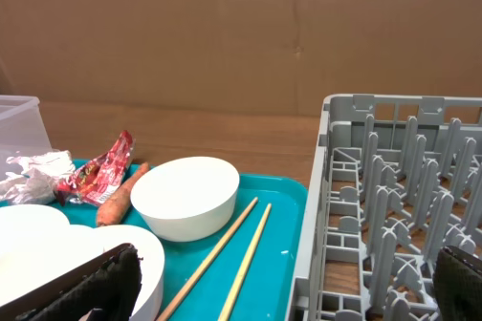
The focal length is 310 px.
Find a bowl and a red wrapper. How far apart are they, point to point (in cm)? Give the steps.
Bowl: pixel (184, 193), depth ≈ 38.6 cm
Red wrapper: pixel (94, 181), depth ≈ 42.3 cm
Offset across the image ≈ 13.7 cm
Depth offset = 42.3 - 38.6 = 3.7 cm
Distance = √(offset across the image² + depth offset²) = √(13.7² + 3.7²) = 14.2 cm
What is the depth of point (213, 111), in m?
0.678
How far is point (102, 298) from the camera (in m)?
0.078
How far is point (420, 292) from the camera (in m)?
0.262
